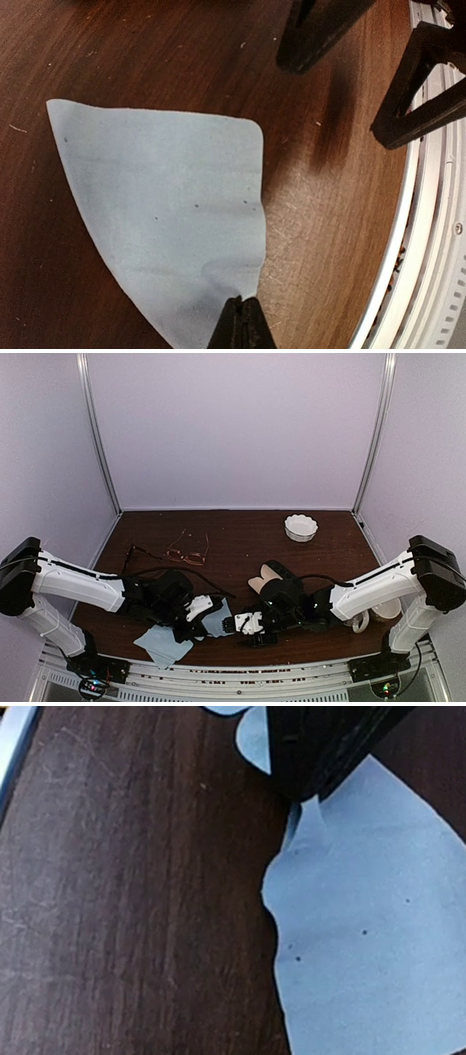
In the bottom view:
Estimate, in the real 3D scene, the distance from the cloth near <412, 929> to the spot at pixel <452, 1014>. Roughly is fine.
3 centimetres.
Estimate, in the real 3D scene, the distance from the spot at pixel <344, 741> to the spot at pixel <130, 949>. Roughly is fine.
8 centimetres.
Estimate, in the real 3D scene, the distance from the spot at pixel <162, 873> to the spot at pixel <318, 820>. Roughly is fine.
5 centimetres.
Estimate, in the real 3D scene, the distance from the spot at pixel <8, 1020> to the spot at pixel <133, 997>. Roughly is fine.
4 centimetres.
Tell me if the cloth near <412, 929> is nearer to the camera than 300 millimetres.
Yes.
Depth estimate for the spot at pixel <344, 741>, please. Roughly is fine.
11 centimetres.
